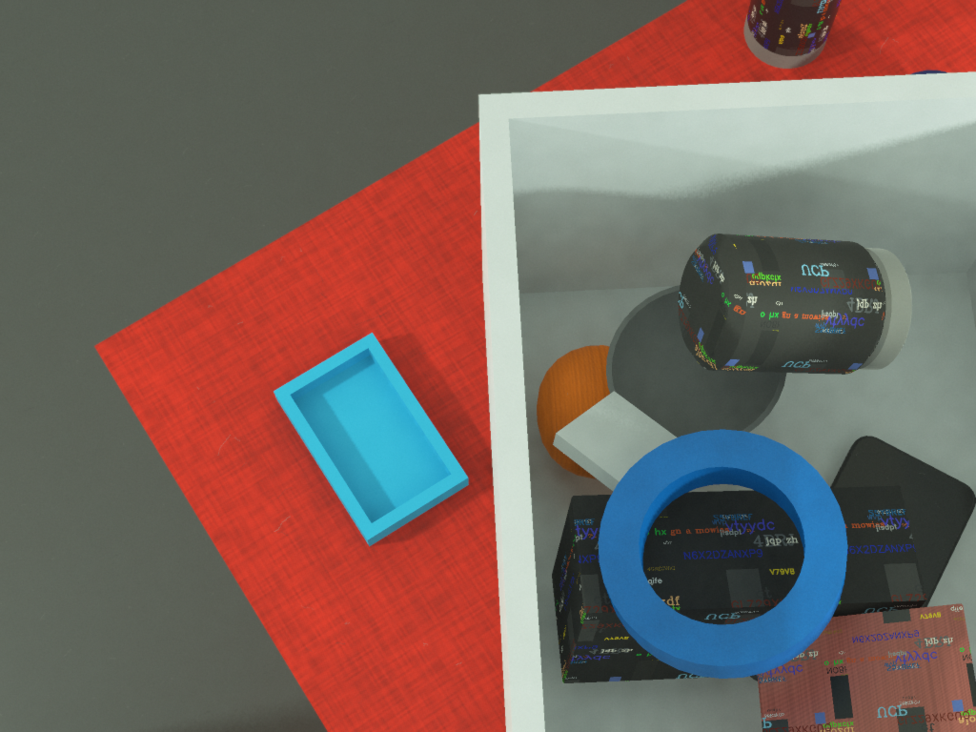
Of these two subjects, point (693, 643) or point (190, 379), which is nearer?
point (693, 643)

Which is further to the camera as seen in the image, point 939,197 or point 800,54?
point 800,54

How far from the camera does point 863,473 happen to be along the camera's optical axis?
35.34 inches

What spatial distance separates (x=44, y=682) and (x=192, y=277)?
436 millimetres

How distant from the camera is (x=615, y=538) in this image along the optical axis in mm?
745

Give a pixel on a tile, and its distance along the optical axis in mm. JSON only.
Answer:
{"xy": [610, 438], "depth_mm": 803}

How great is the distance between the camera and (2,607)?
1555 millimetres

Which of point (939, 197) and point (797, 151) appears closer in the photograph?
point (797, 151)

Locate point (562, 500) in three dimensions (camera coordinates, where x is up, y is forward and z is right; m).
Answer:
(-0.076, 0.902, 0.042)

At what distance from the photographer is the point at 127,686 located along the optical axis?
152.9 centimetres

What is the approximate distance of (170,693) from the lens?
1526 millimetres

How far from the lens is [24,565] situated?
1.568 metres

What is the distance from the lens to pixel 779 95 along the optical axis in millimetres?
742

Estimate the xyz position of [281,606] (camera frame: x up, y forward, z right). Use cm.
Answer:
(-13.4, 88.5, -11.5)

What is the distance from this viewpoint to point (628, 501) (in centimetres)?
75.1

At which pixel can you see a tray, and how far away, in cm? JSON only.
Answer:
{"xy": [371, 438], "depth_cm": 91.4}

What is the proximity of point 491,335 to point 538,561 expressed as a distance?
22.3cm

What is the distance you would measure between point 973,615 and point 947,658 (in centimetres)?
14.1

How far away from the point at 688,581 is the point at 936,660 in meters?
0.120
